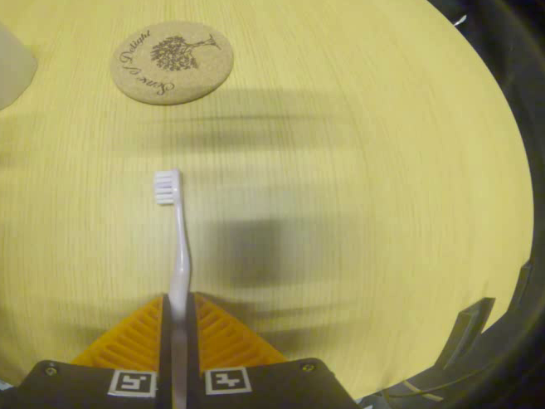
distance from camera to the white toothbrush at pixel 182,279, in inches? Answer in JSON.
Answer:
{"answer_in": 5.1}
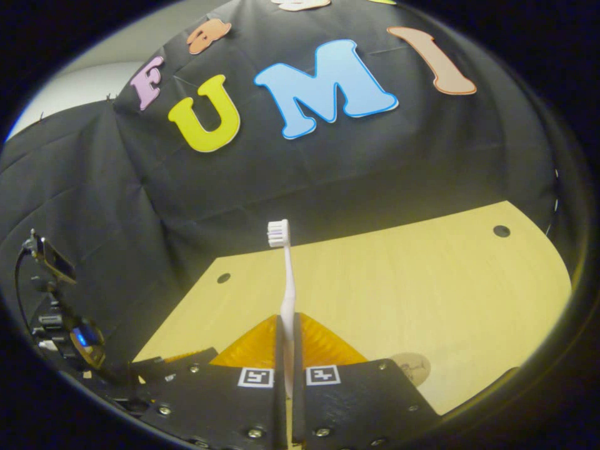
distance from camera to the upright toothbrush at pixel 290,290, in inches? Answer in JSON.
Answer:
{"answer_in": 5.8}
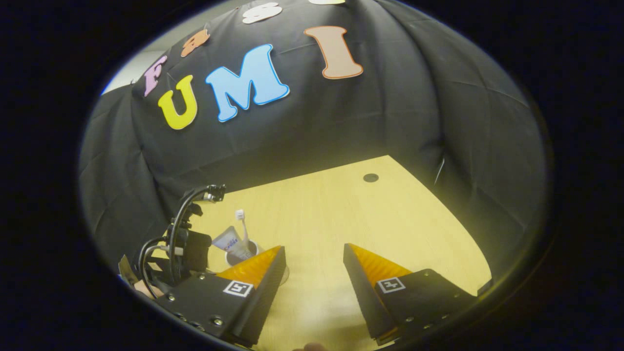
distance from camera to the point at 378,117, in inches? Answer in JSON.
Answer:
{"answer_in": 21.0}
